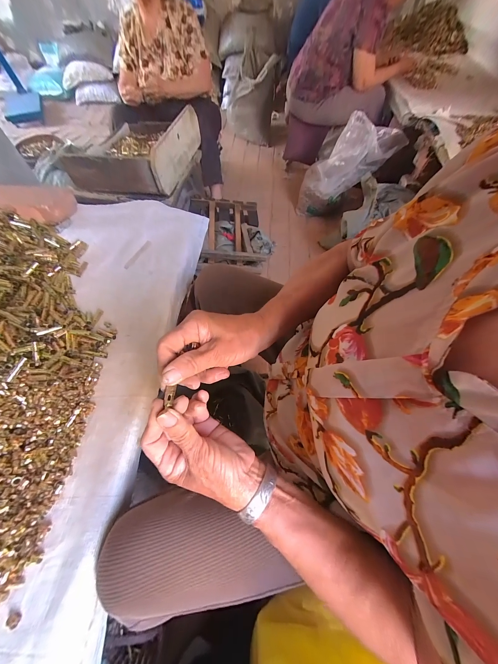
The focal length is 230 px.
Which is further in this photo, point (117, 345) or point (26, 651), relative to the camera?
point (117, 345)

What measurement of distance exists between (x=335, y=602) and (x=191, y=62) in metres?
1.830

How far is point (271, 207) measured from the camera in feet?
5.466

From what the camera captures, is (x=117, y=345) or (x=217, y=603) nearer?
(x=217, y=603)

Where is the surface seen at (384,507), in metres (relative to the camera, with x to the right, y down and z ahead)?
(0.094, 0.121, 0.161)

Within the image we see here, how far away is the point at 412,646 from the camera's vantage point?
191mm

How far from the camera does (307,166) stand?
1783 mm

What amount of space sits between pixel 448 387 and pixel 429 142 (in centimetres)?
153.5

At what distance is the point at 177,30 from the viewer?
1.047 meters

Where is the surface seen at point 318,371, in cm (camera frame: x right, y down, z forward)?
(6.7, 3.8, 22.5)

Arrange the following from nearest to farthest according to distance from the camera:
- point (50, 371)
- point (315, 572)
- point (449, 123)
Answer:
point (315, 572) < point (50, 371) < point (449, 123)

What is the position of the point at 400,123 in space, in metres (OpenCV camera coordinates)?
(0.811, -1.120, 1.250)

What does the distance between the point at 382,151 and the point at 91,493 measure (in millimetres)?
1850

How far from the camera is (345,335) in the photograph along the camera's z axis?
0.214 m

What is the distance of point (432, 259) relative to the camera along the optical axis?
18.2 centimetres

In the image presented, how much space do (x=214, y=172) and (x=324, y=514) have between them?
4.982 feet

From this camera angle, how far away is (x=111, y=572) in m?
0.260

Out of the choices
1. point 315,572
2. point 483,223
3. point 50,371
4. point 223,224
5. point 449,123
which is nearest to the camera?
point 483,223

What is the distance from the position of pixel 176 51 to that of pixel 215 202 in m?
0.767

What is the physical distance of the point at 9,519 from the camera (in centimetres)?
27.7

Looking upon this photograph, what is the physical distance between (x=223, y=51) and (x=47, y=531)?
299.8 centimetres

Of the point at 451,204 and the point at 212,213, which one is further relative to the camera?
the point at 212,213

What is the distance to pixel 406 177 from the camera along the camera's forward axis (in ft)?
4.108
